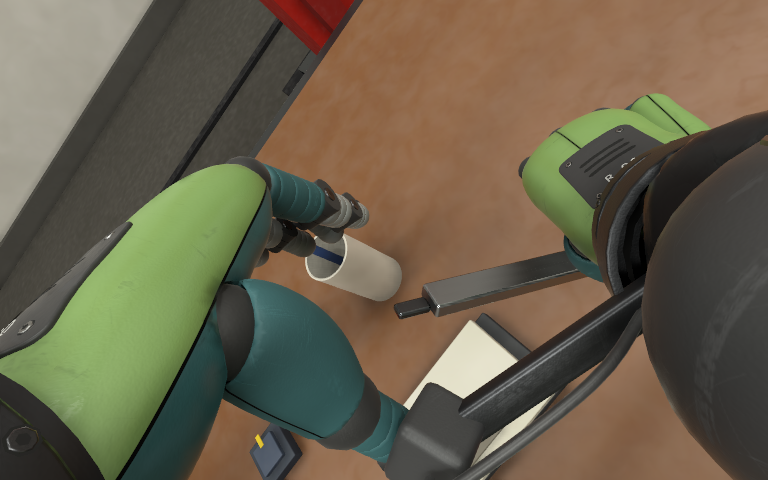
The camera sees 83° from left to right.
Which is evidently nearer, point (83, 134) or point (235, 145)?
point (235, 145)

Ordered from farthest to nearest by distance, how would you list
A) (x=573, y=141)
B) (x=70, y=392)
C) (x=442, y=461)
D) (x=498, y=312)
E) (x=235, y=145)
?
(x=235, y=145)
(x=498, y=312)
(x=573, y=141)
(x=442, y=461)
(x=70, y=392)

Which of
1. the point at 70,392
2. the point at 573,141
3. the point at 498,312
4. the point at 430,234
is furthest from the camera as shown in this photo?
the point at 430,234

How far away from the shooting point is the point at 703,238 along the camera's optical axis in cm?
6.9

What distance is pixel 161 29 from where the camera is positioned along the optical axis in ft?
12.318

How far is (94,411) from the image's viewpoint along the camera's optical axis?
0.065 meters

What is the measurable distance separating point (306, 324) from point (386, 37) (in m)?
0.813

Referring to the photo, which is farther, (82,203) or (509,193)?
(82,203)

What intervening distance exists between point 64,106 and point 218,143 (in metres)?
1.995

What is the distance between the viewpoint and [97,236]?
3260 millimetres

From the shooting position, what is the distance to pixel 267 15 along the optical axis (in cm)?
287.3

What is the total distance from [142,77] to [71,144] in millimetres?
861

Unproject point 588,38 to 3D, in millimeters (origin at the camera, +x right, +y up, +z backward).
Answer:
(274, 270, -583)

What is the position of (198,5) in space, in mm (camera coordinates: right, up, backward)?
(-1518, 1919, -3560)

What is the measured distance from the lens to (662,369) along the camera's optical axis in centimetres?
7.8

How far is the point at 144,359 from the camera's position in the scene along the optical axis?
7.3cm

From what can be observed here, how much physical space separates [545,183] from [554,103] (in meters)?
0.433

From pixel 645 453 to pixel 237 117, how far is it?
271.9 centimetres

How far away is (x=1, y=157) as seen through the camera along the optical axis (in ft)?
11.800

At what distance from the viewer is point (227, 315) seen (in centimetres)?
9.2

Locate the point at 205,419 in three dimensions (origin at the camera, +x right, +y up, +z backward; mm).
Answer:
(-33, -33, -80)

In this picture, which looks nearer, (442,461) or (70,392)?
(70,392)

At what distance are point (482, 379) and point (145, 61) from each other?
4.335m
